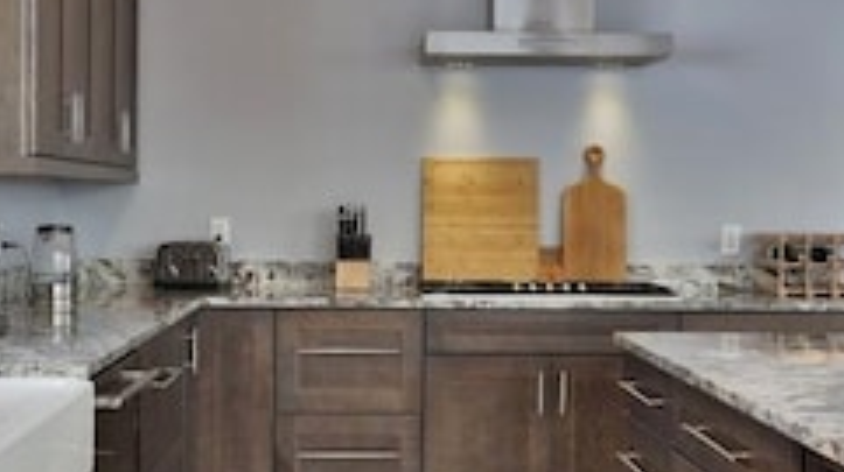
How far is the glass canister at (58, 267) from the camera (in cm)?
419.9
